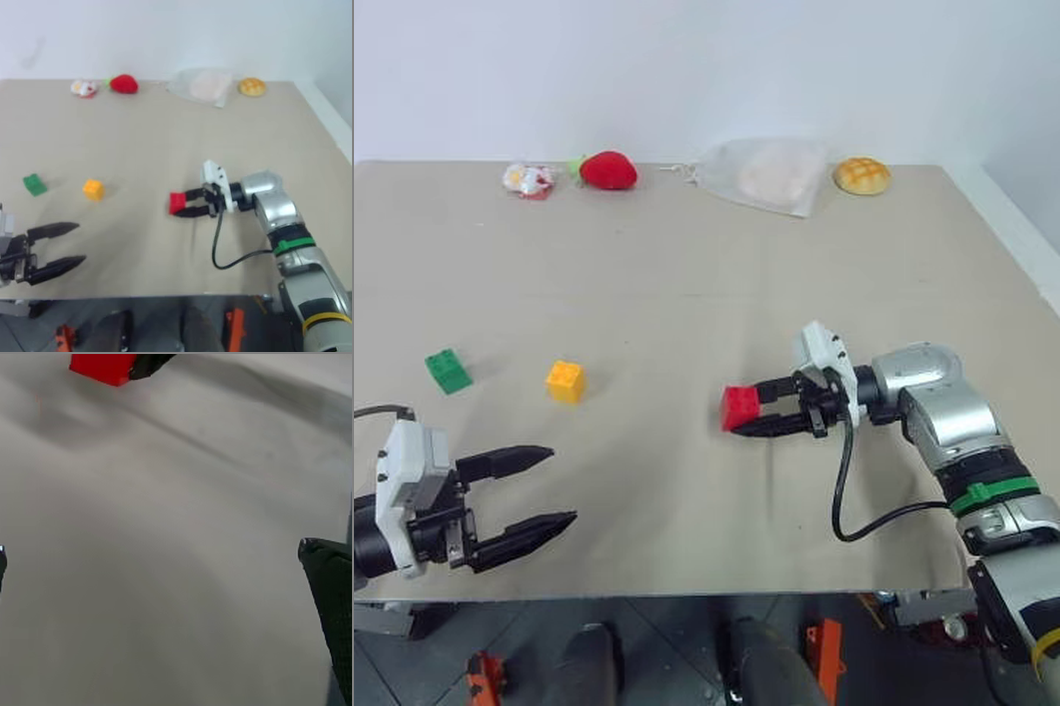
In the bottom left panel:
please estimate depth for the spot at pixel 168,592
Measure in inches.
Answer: 8.4 inches
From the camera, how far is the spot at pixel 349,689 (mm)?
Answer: 87 millimeters
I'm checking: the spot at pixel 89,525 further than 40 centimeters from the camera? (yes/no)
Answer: No
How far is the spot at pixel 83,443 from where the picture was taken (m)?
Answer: 0.286 meters
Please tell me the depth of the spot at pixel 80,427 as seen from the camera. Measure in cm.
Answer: 29.8 centimeters
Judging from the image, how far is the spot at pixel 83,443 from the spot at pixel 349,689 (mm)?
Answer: 233 millimeters
